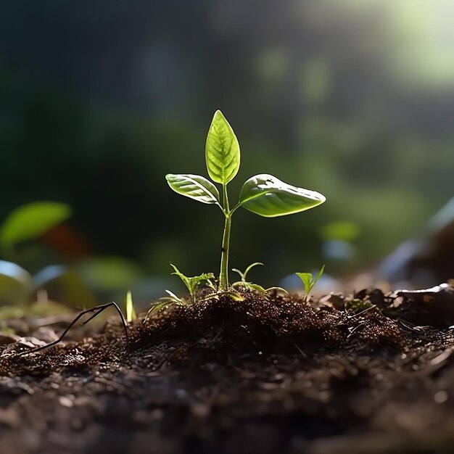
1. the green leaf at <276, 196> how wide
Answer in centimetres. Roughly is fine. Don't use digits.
two centimetres
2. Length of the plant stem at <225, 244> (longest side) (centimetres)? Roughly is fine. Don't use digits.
six centimetres
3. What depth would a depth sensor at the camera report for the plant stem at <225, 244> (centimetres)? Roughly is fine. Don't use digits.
thirty-nine centimetres
